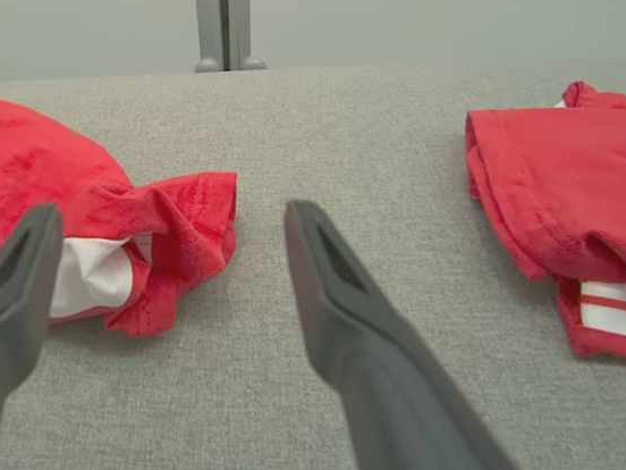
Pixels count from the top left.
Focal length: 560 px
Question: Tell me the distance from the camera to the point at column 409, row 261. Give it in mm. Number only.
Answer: 294

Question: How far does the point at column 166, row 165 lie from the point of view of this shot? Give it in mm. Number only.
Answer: 347

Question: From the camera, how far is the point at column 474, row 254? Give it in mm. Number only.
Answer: 302

